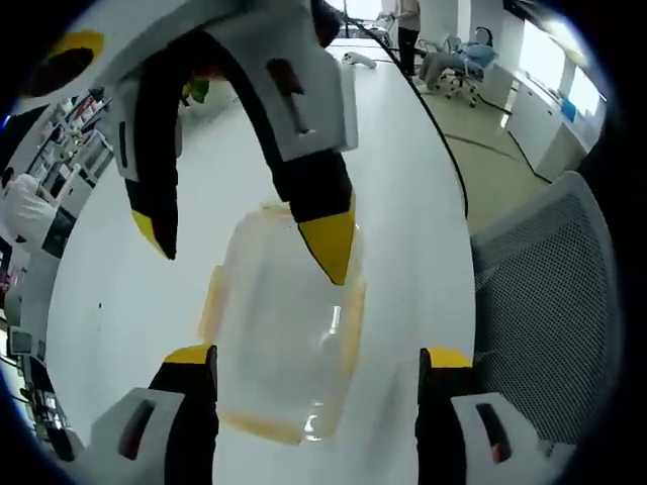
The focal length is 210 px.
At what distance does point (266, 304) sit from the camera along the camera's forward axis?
0.716 feet

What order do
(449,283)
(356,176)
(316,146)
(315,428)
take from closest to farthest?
1. (316,146)
2. (315,428)
3. (449,283)
4. (356,176)

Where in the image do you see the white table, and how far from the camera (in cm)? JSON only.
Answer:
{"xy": [404, 202], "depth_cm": 25.7}

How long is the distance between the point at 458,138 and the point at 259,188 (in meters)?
2.048

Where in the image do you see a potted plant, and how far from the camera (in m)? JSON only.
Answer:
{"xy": [197, 91], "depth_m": 0.347}

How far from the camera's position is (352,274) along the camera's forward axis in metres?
0.223

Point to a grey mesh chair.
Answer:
(546, 303)

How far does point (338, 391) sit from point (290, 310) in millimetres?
96

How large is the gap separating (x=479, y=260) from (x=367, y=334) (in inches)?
6.76

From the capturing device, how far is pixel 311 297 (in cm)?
21.7

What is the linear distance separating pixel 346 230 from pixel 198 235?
0.266m

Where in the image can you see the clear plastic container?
[283,333]

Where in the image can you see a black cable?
[447, 146]

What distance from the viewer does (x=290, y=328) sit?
8.06 inches

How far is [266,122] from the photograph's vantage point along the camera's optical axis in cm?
5.5

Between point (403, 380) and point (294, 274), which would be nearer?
point (403, 380)

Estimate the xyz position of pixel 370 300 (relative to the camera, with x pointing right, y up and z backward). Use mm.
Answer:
(51, -51, -209)

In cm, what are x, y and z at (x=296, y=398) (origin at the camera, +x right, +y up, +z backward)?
(-2.3, -14.4, -17.2)

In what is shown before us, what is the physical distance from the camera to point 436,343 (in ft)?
0.593

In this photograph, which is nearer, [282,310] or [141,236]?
[282,310]

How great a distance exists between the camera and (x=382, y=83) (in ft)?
1.450

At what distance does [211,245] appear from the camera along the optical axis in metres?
0.260
